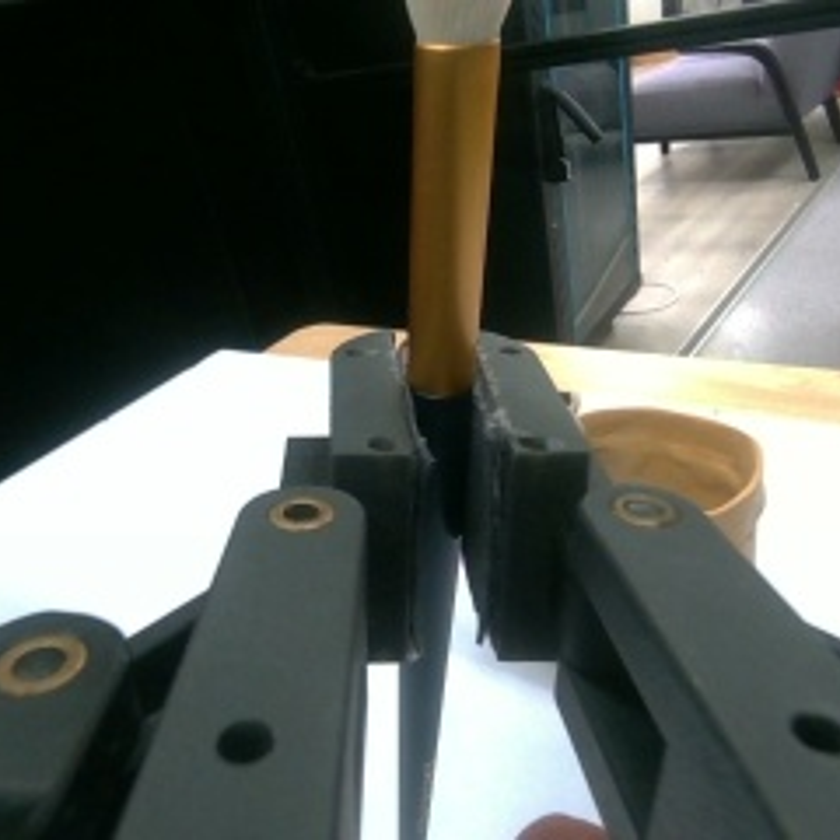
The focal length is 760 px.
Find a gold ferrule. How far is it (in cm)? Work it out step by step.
Position in the image: (453, 68)
Opposite edges: (448, 394), (457, 48)
Span in the image = √((457 − 448)² + (394 − 48)²) = 346 px
True span ≈ 4.1 cm
Depth = focal length × true span ÷ span in the image = 760 × 4.1 ÷ 346 = 9.0 cm
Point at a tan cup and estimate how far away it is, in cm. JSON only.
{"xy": [670, 449], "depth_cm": 28.4}
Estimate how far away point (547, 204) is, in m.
1.51
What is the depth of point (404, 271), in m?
1.53
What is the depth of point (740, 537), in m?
0.24
